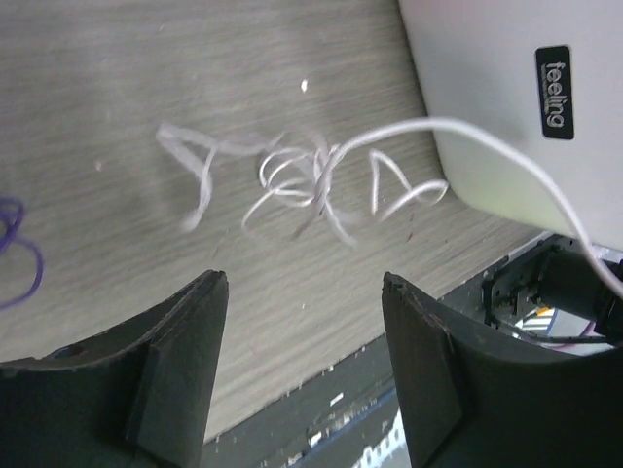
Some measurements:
Comparing how far the point at (25, 120) and the point at (433, 66) are from the camera, the farther is the point at (433, 66).
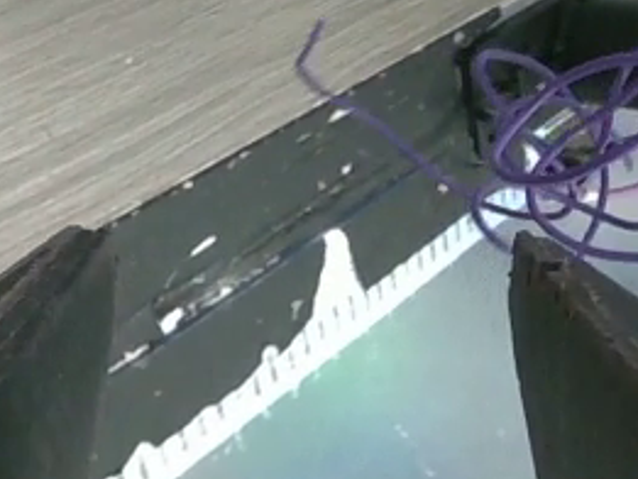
Comparing how far the point at (407, 69) and the point at (11, 155) are from the camera, the farther is the point at (407, 69).
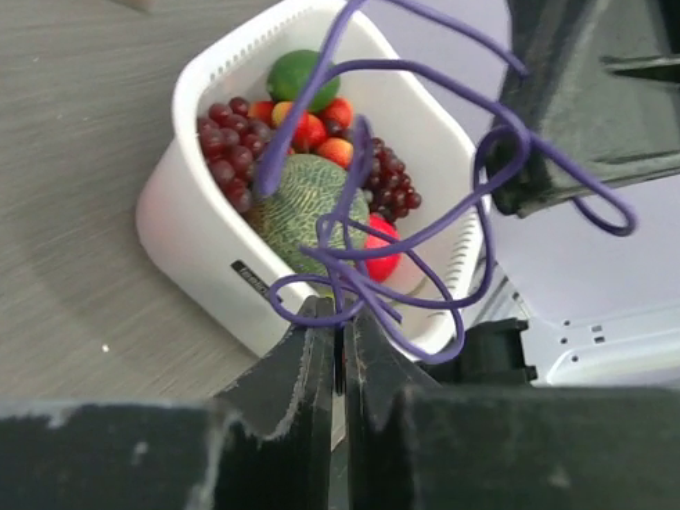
Comparing how far the point at (669, 31) and the point at (403, 359) are from the camera, the farther is the point at (669, 31).
